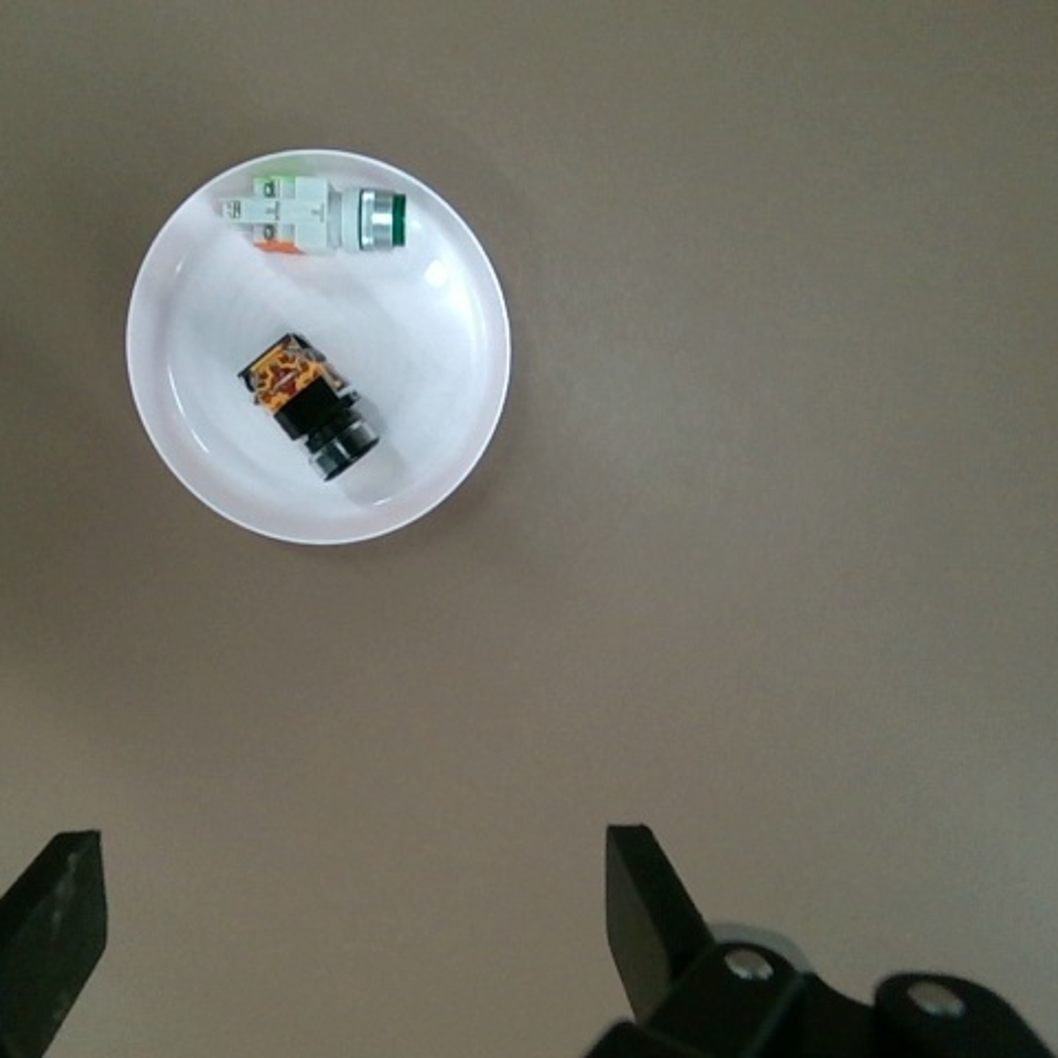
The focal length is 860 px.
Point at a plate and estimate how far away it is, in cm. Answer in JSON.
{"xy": [408, 320], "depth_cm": 41.0}
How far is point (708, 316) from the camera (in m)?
0.41
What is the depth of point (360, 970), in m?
0.50
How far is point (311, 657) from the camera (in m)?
0.46
